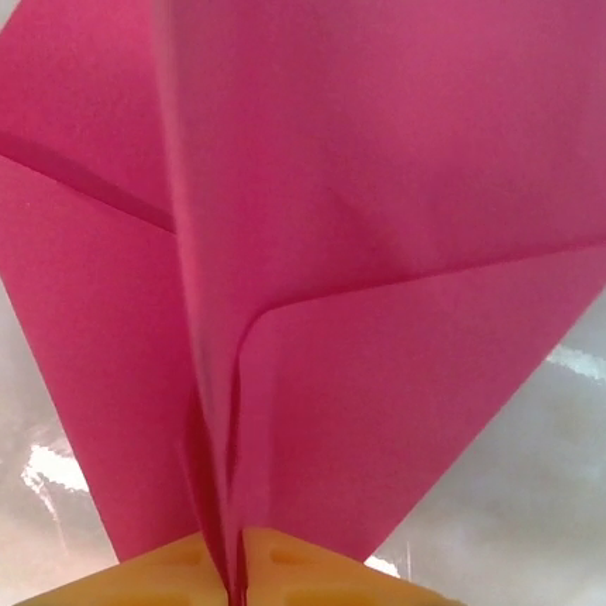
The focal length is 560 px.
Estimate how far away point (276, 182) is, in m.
0.089
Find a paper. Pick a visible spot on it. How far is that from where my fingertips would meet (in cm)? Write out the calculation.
Where the fingertips would meet: at (241, 553), depth ≈ 9.3 cm
Paper: at (295, 233), depth ≈ 9.1 cm
Forward = object depth - fingertip depth = 9.1 - 9.3 = -0.2 cm
Right of the fingertips ≈ 0.9 cm
Down from the fingertips ≈ -5.3 cm
Distance = √(forward² + right² + down²) = √((-0.2)² + 0.9² + (-5.3)²) = 5.4 cm
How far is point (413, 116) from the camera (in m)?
0.085
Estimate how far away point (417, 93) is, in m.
0.085
